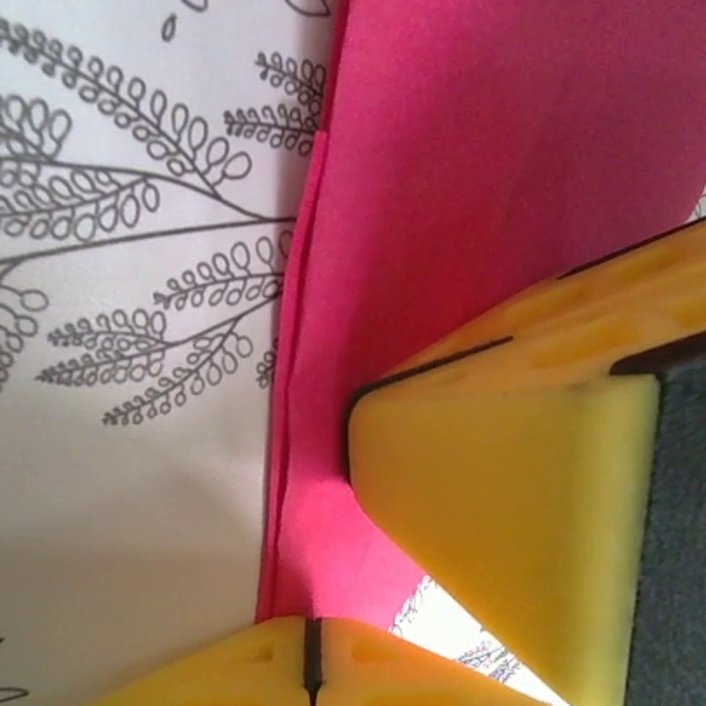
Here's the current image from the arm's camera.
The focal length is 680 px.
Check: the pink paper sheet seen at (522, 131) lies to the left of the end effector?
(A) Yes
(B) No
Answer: B
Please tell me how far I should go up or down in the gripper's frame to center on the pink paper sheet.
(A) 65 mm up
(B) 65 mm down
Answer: A
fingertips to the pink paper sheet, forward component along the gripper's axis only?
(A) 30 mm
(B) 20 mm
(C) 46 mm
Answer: A
